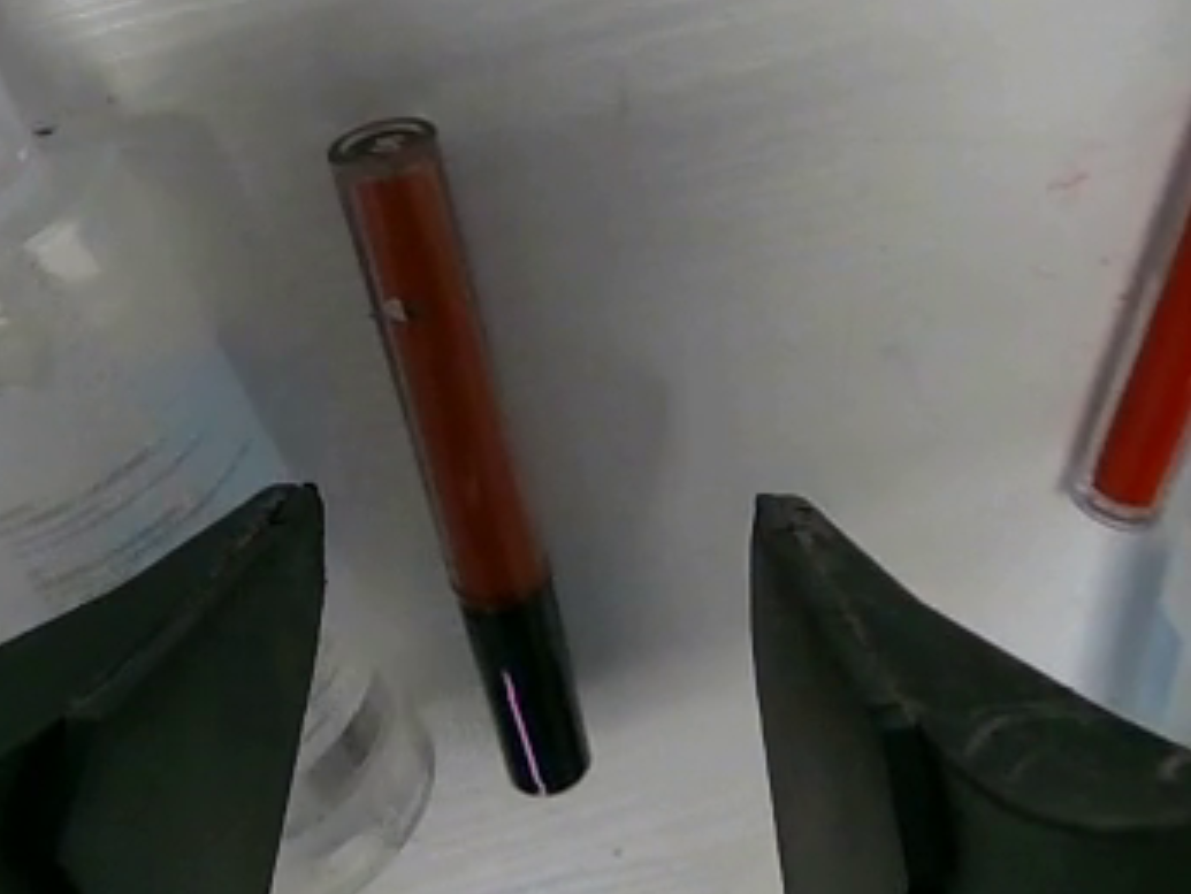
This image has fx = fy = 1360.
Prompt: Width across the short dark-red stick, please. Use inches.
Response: 0.5 inches.

